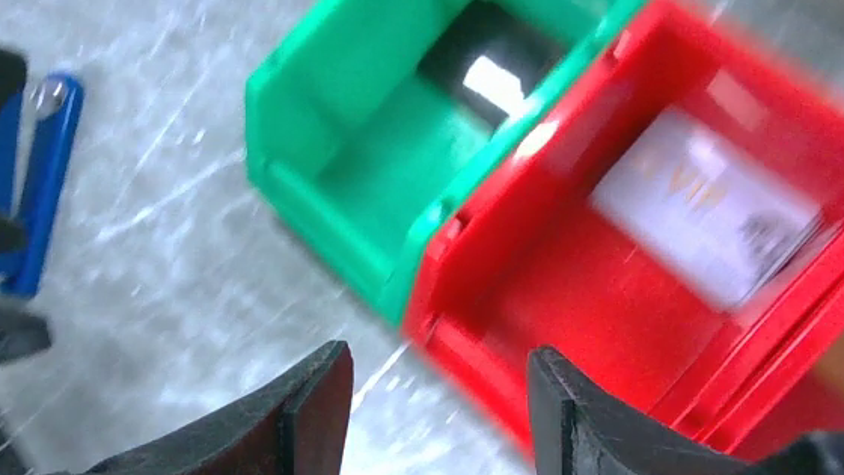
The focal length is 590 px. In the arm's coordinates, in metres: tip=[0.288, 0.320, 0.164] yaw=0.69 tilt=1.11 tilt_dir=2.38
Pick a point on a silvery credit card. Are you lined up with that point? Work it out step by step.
Silvery credit card: at (724, 222)
Spot straight below the gripper: (515, 375)
Offset right in the image ~ 0.094 m
Offset up in the image ~ 0.070 m
Image right, in the arm's axes = (cos(yaw), sin(yaw)) = (cos(0.69), sin(0.69)) = (0.771, 0.637)
Image up, in the arm's axes = (-sin(yaw), cos(yaw)) = (-0.637, 0.771)
Move = offset right * image right + offset up * image up = 0.094 * (0.771, 0.637) + 0.070 * (-0.637, 0.771) = (0.028, 0.114) m
New position = tip + move = (0.288, 0.320) + (0.028, 0.114) = (0.316, 0.434) m
Length of the move = sqrt(0.028**2 + 0.114**2) = 0.117 m
Lined up (within 0.02 m)? 0.117 >= 0.02, so no
